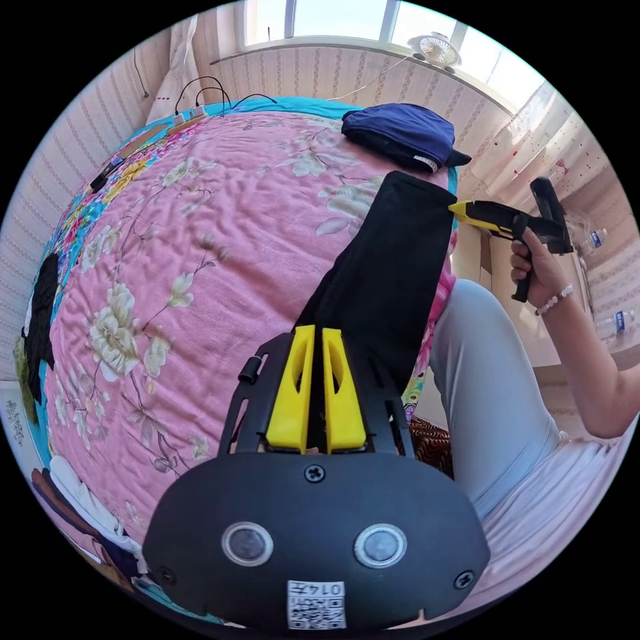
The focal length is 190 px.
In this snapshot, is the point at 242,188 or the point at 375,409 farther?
the point at 242,188

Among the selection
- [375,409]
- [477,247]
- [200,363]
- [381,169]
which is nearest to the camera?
[375,409]

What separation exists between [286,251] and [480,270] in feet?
4.489

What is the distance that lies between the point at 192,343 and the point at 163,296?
0.092 metres

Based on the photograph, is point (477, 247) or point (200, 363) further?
point (477, 247)

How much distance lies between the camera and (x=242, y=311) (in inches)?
8.19

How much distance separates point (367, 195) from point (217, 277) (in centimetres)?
26.7

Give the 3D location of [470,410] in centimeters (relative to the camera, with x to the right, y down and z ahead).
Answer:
(23.1, 13.0, 21.9)

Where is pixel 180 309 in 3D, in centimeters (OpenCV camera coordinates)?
(-18.2, -2.2, 20.2)

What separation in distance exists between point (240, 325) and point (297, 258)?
10.7cm

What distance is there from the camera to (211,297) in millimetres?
208

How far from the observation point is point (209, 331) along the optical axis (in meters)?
0.199

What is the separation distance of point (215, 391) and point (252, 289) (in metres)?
0.128

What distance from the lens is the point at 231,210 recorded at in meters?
0.244

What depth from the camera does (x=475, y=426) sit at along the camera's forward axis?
20.6 cm

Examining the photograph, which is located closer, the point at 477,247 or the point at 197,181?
the point at 197,181

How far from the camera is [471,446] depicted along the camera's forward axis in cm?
20.1

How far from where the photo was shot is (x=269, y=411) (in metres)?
0.069

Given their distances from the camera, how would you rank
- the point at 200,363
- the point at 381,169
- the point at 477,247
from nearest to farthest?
the point at 200,363 < the point at 381,169 < the point at 477,247

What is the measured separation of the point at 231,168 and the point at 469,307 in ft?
1.681

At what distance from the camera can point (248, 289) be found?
215mm

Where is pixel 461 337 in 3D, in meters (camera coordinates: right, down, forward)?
(0.219, 0.017, 0.247)

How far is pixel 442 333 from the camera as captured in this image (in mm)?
274
